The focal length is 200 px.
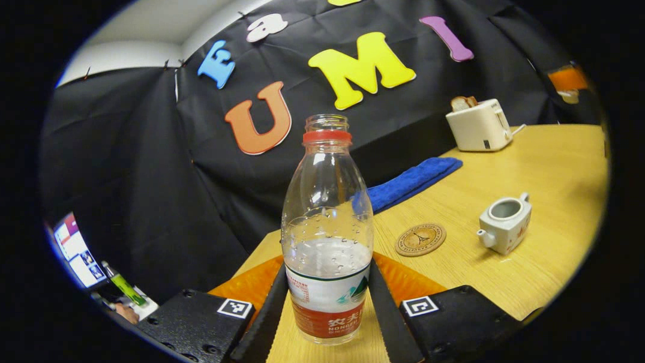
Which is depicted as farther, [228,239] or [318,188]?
[228,239]

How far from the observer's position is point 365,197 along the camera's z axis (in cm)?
10.5

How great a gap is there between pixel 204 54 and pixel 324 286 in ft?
4.059

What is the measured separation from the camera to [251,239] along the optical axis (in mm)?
740

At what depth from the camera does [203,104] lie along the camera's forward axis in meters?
0.696

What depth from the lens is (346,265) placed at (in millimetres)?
95

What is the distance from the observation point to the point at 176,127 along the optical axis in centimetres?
66.2

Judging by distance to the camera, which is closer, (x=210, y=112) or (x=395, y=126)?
(x=395, y=126)

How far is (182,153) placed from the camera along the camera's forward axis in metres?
0.653

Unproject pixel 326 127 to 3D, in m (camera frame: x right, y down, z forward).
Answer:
(0.002, -0.033, 0.100)

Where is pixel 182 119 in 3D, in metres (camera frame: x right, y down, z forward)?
(-0.689, -0.335, 0.696)

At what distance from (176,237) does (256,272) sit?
666mm

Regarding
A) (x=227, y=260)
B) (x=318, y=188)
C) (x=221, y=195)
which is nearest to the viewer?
(x=318, y=188)

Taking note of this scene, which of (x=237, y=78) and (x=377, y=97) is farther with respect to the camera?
(x=237, y=78)

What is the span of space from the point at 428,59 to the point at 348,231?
76.4 centimetres

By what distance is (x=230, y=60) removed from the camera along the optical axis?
2.162ft

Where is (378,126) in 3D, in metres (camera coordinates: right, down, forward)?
(0.181, -0.202, 0.577)

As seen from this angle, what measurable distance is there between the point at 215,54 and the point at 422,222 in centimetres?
119.2

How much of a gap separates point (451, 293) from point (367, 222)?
0.067 metres

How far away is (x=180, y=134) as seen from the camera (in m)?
0.672

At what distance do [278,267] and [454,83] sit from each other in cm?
79.2

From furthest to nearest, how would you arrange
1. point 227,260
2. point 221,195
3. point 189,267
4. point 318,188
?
1. point 221,195
2. point 227,260
3. point 189,267
4. point 318,188

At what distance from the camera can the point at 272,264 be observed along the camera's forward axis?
0.119 meters
